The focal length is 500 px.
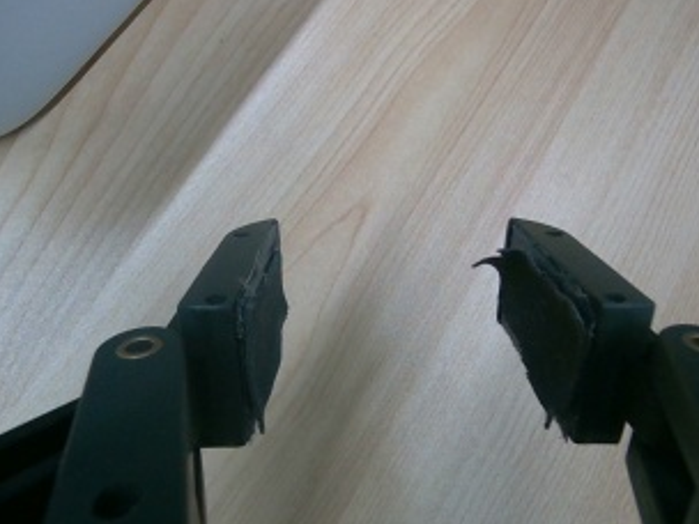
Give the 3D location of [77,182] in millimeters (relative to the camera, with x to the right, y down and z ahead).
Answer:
(-80, -23, 147)

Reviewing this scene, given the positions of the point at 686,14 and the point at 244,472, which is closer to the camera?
the point at 244,472

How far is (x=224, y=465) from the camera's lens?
135 millimetres

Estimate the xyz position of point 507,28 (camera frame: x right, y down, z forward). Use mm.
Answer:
(57, -84, 179)

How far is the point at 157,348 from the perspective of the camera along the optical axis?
0.073 m

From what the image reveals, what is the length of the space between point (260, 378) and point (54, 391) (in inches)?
3.28

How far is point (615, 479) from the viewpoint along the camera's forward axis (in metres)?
0.149

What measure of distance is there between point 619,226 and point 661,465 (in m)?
0.120

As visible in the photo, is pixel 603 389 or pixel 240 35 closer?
pixel 603 389

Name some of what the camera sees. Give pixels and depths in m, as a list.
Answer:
- bare wooden table (424, 129): 0.166 m

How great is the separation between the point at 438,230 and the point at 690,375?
0.100 m

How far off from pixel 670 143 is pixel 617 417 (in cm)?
14.3

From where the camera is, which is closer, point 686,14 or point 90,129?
point 90,129

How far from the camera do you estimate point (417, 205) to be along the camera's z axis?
159mm

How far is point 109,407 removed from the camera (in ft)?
0.202

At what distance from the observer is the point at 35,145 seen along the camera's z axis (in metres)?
0.147

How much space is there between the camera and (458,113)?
6.64 inches

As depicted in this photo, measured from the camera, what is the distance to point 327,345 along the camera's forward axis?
146 millimetres
